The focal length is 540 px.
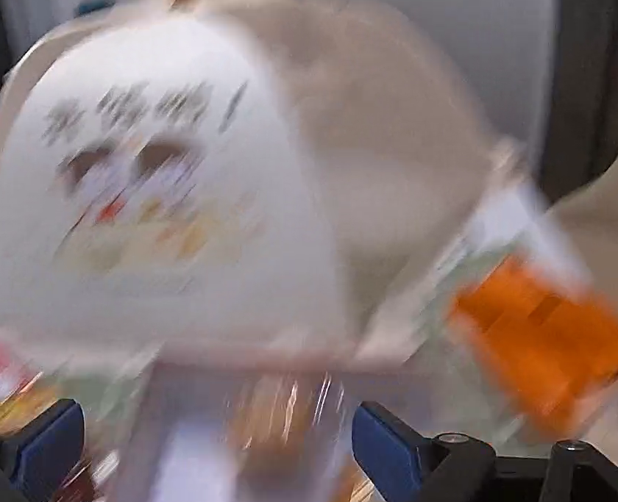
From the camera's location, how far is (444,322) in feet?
1.559

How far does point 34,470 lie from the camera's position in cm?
9.3

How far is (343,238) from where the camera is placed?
0.451 meters

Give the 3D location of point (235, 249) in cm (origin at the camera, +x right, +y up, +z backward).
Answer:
(-5.8, 0.1, -43.7)

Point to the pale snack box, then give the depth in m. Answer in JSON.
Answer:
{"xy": [247, 483], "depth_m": 0.346}

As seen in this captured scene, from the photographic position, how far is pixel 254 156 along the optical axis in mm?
435

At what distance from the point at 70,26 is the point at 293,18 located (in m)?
0.302

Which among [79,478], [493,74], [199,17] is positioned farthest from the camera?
[493,74]

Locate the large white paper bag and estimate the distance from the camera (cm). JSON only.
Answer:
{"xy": [151, 196], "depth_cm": 44.0}

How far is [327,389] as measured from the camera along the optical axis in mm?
354

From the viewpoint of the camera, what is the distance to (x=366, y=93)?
0.560 metres

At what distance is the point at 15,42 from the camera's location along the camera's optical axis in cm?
351.0

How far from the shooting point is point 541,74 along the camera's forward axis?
6.402 ft

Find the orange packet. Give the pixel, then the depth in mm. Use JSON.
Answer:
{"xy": [549, 336], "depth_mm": 362}

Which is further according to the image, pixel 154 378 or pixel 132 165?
pixel 132 165

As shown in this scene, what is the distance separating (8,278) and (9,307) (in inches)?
1.08

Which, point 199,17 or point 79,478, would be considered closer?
point 79,478

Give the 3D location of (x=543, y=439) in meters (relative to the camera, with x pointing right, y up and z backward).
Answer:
(0.175, -0.132, -0.358)

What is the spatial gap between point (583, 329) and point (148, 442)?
305mm

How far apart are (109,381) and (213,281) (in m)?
0.121
